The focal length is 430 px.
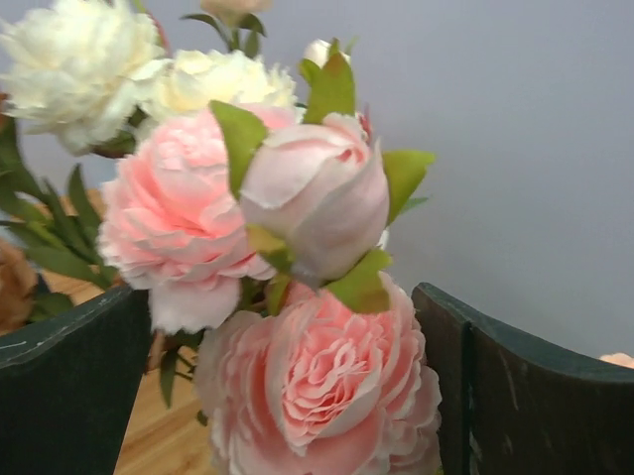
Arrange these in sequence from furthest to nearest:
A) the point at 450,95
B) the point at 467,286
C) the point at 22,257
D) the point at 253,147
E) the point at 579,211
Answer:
1. the point at 467,286
2. the point at 450,95
3. the point at 579,211
4. the point at 22,257
5. the point at 253,147

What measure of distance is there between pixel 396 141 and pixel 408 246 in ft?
0.283

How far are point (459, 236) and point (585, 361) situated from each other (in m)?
0.246

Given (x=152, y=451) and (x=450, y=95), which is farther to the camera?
(x=152, y=451)

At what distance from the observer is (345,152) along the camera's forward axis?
9.1cm

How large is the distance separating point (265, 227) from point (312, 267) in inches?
0.56

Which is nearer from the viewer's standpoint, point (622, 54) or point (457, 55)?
point (622, 54)

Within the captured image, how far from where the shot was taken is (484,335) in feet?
0.301

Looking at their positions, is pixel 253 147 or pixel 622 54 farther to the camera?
pixel 622 54

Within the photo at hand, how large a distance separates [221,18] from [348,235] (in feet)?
0.613

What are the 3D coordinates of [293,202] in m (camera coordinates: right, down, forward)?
(-0.005, -0.007, 0.090)

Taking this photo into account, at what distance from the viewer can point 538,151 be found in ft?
0.855

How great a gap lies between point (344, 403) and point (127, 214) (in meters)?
0.070

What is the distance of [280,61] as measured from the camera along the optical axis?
15.41 inches

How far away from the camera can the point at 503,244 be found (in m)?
0.295

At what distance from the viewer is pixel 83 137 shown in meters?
0.179

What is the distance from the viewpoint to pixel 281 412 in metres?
0.097

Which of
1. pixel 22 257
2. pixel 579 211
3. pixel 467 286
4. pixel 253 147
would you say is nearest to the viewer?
pixel 253 147

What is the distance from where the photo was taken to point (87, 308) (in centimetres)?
10.7

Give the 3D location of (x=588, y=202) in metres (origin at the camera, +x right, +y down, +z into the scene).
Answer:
(0.157, -0.020, 0.252)

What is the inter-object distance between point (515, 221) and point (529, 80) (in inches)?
3.45

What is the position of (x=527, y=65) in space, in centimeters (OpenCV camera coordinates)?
(12.2, -10.0, 25.1)

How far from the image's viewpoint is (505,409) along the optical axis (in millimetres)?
80
